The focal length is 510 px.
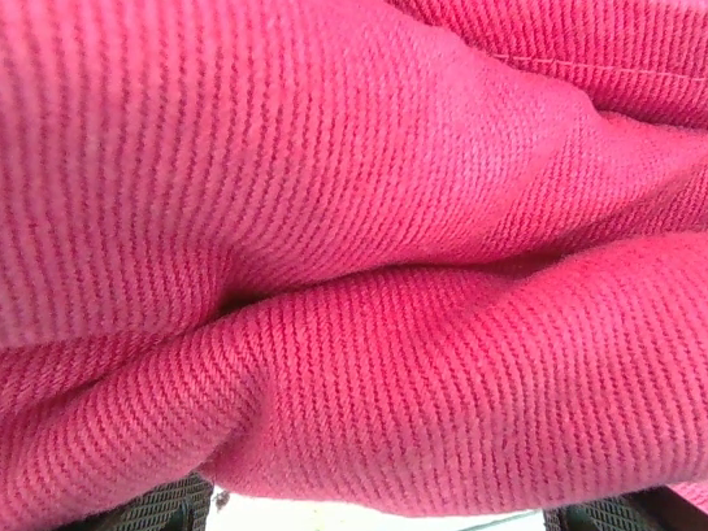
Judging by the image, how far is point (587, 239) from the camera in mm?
76

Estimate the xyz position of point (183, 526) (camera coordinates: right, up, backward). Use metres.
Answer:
(-0.028, -0.043, -0.083)

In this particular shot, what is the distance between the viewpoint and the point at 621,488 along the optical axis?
2.22 inches

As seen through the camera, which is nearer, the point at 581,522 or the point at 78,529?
the point at 78,529

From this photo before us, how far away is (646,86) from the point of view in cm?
7.6

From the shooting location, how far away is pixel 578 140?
70 mm

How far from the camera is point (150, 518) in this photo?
7.1 cm

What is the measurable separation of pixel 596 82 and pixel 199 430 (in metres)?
0.075

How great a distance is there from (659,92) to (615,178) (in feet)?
0.059

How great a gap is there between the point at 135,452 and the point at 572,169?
67mm

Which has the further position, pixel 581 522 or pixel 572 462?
pixel 581 522

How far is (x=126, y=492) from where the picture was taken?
2.40 inches

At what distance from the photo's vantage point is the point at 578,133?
0.071m

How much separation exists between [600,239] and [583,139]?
0.015 metres

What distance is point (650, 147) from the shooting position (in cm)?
7.4

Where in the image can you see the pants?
(366, 273)

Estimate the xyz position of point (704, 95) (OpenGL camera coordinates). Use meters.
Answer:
(0.055, 0.027, -0.078)
